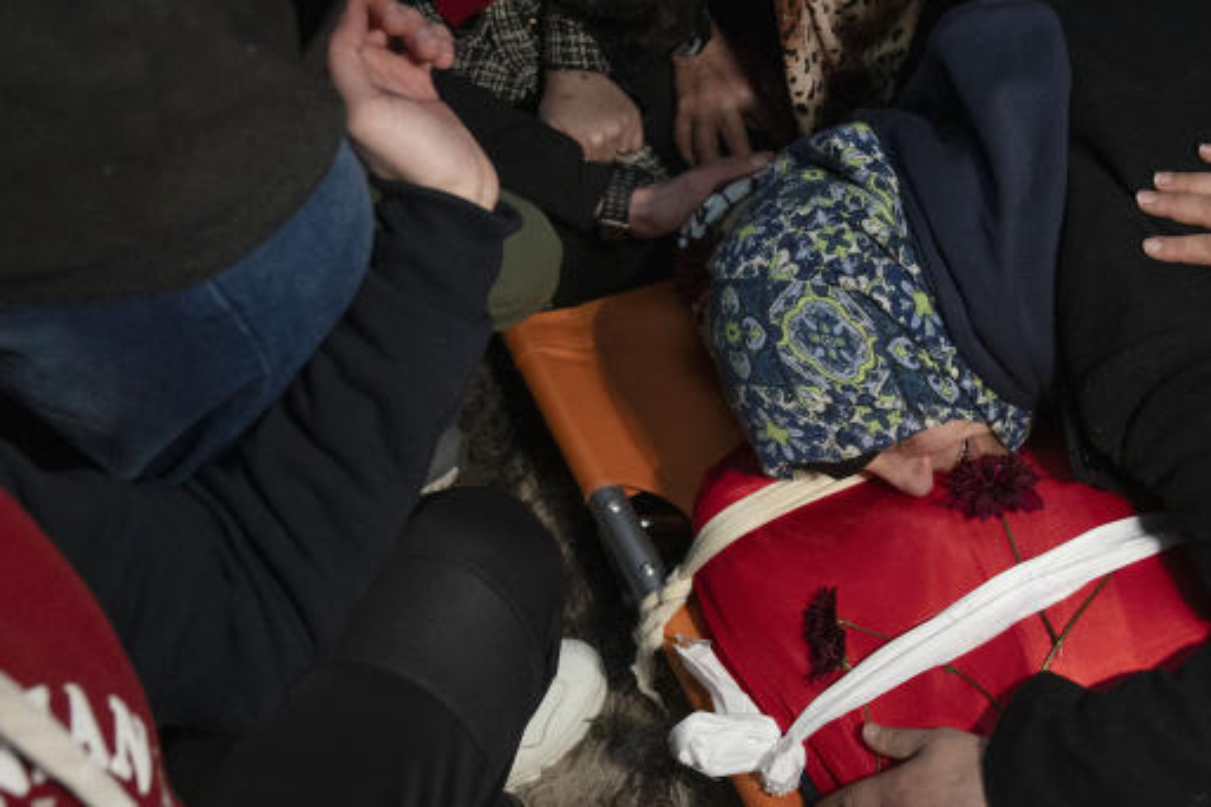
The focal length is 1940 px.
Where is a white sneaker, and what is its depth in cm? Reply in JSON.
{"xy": [560, 713], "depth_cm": 174.4}
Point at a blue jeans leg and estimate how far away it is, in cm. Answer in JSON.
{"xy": [171, 338], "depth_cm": 116.4}
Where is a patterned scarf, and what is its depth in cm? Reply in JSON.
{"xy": [836, 317], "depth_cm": 145.3}
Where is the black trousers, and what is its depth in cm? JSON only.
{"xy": [393, 749], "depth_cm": 137.5}
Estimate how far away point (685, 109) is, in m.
2.092
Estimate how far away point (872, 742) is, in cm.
156.0
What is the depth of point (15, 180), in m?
1.019
